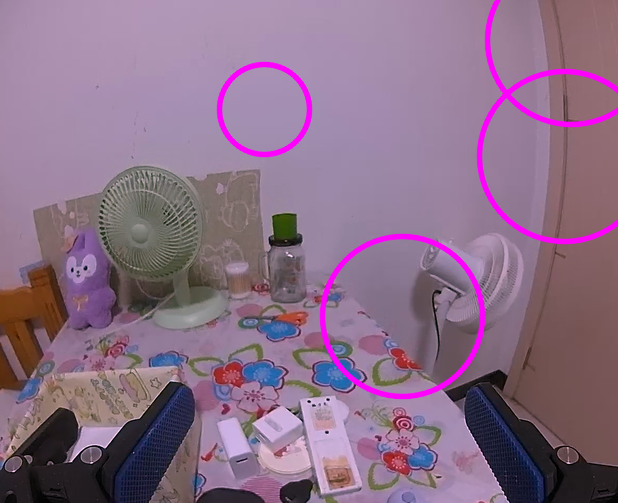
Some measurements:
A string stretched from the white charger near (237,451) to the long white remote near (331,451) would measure 98 mm.
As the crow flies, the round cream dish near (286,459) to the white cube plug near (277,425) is 41 mm.
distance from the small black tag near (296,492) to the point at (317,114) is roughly 749 mm
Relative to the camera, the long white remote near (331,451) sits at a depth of 288 mm.
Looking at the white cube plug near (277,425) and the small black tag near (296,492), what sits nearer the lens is the small black tag.
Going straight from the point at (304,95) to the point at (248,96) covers 134 mm.
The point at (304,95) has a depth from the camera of 717 mm.
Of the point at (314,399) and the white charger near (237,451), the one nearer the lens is the white charger near (237,451).
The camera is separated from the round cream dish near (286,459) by 300 mm.
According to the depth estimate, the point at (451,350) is 1135 mm from the camera.
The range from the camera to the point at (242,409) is 389 mm.
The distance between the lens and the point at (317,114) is 740 mm.
